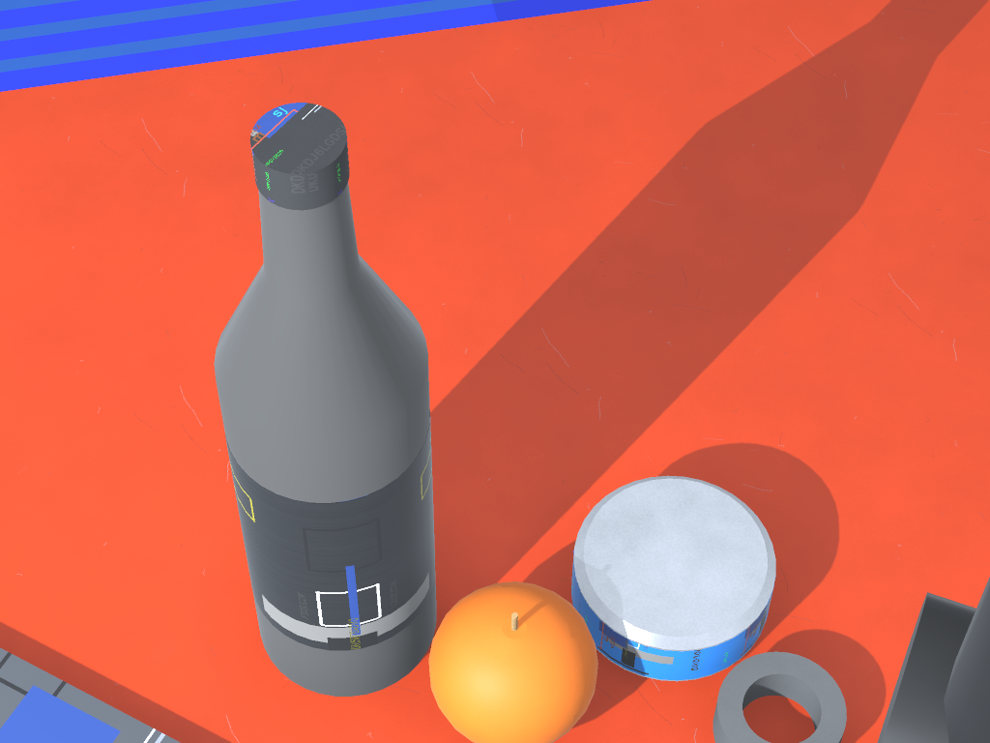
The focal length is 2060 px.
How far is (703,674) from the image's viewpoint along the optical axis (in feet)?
2.82

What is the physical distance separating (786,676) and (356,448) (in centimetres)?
23.6

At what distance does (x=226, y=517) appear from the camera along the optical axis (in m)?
0.91

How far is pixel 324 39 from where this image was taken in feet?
7.53

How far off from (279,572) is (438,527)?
133mm

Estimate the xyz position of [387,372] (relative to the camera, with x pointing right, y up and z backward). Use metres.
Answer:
(-0.037, -0.001, -0.707)

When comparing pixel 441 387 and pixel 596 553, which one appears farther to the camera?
pixel 441 387

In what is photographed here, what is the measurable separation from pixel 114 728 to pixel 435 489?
17.9 centimetres

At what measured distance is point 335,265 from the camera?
2.199ft

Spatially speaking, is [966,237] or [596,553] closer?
[596,553]

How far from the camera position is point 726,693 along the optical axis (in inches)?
33.07

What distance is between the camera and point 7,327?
3.190ft

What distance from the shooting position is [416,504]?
773mm

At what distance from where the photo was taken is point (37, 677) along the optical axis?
2.795 ft

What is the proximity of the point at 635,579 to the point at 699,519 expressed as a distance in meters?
0.04

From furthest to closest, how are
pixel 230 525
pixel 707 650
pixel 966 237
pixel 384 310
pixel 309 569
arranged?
pixel 966 237, pixel 230 525, pixel 707 650, pixel 309 569, pixel 384 310

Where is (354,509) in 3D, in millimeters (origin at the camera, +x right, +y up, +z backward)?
(-51, -50, -744)
